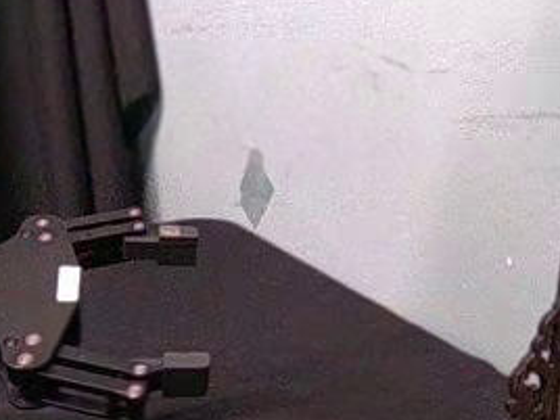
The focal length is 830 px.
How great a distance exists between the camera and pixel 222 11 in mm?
792

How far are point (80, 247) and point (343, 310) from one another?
0.979 feet

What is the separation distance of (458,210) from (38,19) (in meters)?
0.563

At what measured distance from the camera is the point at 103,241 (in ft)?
1.195

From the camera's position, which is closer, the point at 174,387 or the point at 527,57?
the point at 174,387

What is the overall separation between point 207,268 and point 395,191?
0.654 feet

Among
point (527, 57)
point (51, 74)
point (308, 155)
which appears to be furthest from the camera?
point (51, 74)

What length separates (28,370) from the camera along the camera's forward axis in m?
0.294

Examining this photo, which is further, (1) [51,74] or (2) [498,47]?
(1) [51,74]

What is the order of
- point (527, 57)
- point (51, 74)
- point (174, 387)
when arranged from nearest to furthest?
point (174, 387)
point (527, 57)
point (51, 74)

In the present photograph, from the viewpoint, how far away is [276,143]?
74.3 cm

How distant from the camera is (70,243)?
0.347 m

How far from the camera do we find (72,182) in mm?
956

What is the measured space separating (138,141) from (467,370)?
0.612 m

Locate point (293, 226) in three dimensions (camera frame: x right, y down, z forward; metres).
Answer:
(0.012, 0.016, 0.740)

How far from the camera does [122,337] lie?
1.941 feet

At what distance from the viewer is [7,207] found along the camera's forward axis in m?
0.956

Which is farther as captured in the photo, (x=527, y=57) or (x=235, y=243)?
(x=235, y=243)

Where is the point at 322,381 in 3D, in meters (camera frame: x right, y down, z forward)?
(0.027, 0.109, 0.513)

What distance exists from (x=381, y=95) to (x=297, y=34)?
0.119m

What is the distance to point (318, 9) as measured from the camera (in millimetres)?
651

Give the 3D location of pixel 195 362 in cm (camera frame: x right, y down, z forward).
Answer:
(-3.2, 5.8, 30.8)

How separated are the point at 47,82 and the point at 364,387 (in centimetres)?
57.4
